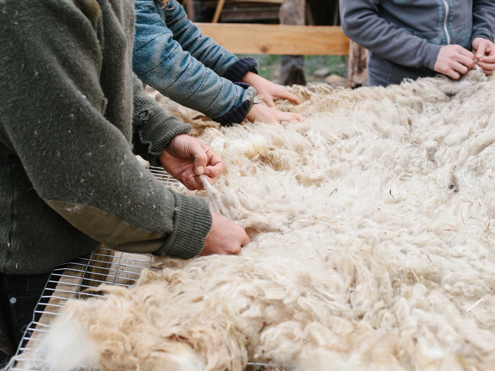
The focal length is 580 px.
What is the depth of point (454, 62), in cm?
180.0
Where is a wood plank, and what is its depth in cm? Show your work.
Pixel: (279, 38)
Edges: (203, 33), (347, 42)
Size in pixels = √((347 − 203)² + (42 − 33)²) = 144 px
True size ≈ 75.0 cm
Distance from the camera = focal length × true size / size in pixels = 580 × 75.0 / 144 = 302.1 cm
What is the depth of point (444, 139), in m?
1.58
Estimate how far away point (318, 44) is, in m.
3.04
